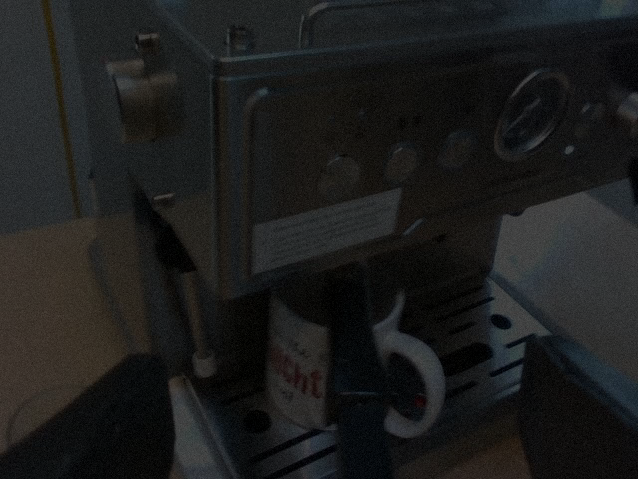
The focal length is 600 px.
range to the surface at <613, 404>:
9 cm
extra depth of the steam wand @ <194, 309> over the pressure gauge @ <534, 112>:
8 cm
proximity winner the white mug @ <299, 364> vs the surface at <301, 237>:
the surface at <301, 237>
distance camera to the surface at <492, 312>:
50 cm
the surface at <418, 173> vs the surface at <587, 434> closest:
the surface at <587, 434>
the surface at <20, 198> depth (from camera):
108 cm
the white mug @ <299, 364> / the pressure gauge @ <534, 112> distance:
19 cm
